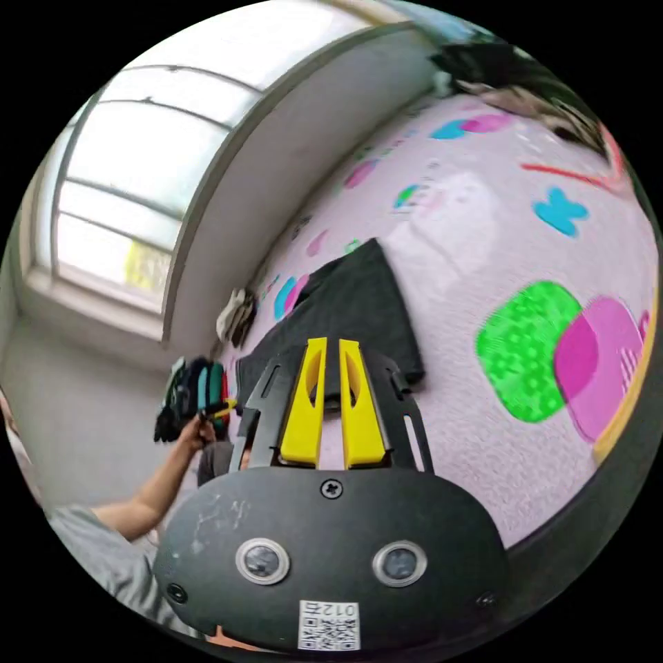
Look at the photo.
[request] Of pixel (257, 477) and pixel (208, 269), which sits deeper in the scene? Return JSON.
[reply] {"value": "pixel (208, 269)"}
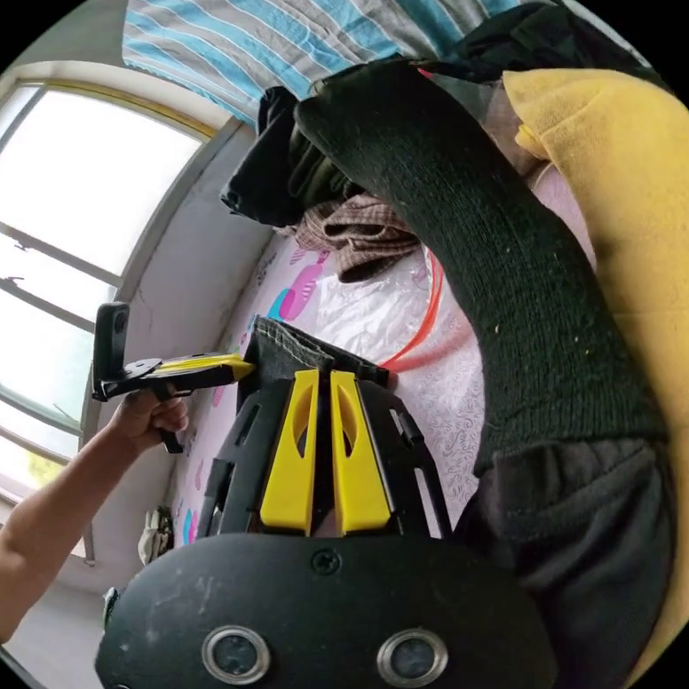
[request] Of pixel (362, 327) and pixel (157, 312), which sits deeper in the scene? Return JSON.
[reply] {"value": "pixel (157, 312)"}
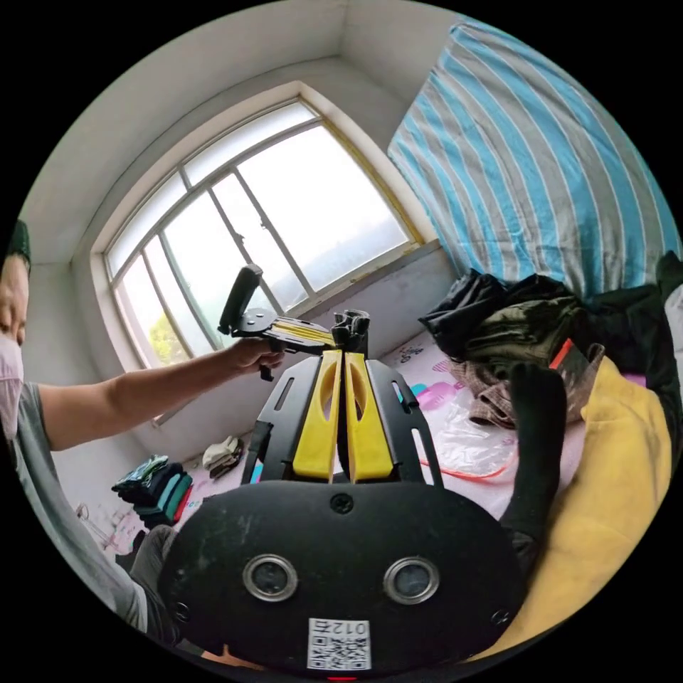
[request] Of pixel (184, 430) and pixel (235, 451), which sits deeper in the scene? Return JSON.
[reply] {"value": "pixel (184, 430)"}
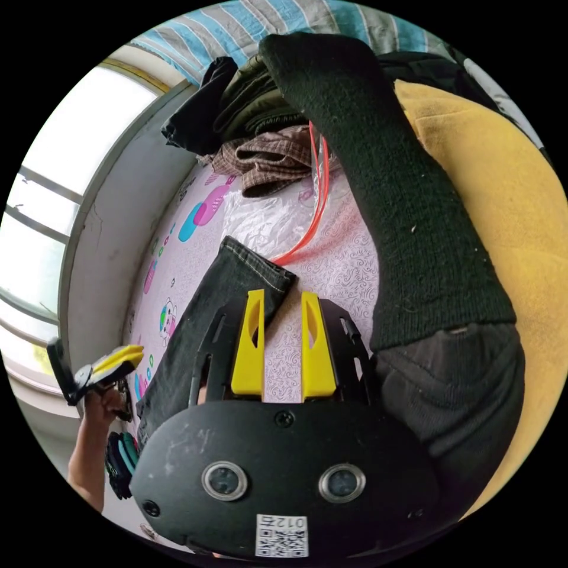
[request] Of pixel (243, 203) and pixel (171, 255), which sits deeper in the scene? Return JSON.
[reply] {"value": "pixel (171, 255)"}
